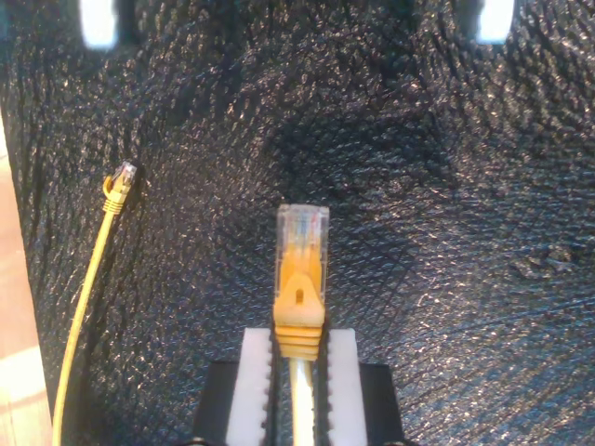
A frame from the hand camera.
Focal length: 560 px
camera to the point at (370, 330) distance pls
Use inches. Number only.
15.3

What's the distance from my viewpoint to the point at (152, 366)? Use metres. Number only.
0.408

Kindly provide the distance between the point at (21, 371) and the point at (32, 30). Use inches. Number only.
10.2

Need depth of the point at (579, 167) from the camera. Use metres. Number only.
0.374

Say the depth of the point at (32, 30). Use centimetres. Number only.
42.1

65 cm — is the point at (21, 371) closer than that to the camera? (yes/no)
Yes

